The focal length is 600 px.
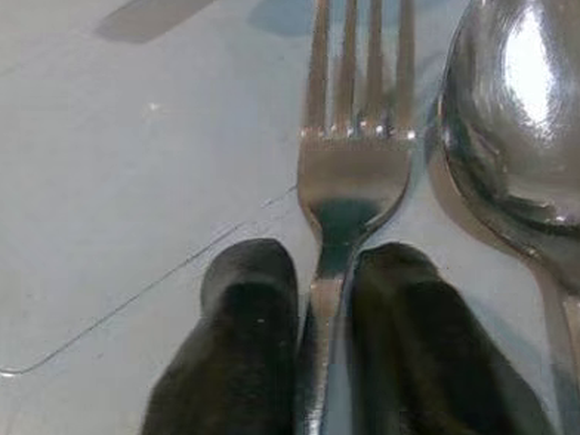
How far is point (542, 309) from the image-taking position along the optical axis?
10.1 centimetres

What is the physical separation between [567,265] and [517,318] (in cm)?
1.2

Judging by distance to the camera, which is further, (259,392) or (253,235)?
(253,235)

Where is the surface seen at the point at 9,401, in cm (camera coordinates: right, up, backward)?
(-4.9, -3.2, -10.1)

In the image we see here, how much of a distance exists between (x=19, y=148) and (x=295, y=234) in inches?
3.07

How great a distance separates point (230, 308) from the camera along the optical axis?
0.277 feet

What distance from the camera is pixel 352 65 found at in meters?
0.13

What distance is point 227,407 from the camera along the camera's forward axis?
0.06 metres

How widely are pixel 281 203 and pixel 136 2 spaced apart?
10.4cm

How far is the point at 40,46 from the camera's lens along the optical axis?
179mm

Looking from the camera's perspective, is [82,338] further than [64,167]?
No

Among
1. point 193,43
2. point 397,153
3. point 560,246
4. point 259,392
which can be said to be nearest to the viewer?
point 259,392

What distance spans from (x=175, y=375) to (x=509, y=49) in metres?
0.09

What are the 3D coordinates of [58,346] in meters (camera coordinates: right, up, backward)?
(-0.042, -0.024, -0.107)

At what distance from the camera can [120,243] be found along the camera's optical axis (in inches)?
4.74

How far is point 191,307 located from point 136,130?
56 millimetres

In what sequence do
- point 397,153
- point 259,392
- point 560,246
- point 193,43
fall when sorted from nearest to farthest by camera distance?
point 259,392 → point 560,246 → point 397,153 → point 193,43

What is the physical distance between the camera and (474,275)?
10.6 centimetres

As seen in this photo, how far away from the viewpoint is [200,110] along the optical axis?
14.3 centimetres

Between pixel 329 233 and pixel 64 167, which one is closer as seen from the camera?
pixel 329 233

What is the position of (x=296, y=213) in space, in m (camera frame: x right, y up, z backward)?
(0.001, 0.001, -0.117)

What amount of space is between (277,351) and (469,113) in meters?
0.07

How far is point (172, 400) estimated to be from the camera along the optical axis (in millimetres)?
69
